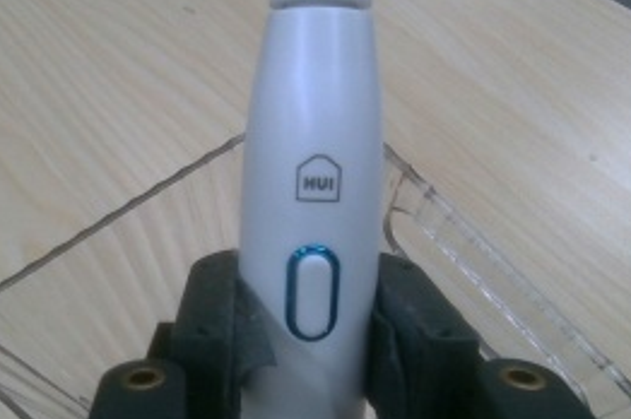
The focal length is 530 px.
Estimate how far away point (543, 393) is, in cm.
6.6
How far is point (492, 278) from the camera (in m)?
0.223
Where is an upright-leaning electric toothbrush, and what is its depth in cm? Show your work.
Position in the image: (314, 155)
Opposite edges: (239, 254), (376, 260)
Apparent size = √((376 - 239)² + (260 - 254)²) = 137 px
True size ≈ 2.3 cm
Depth = focal length · true size / apparent size = 530 · 2.3 / 137 = 8.9 cm
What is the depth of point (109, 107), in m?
0.278
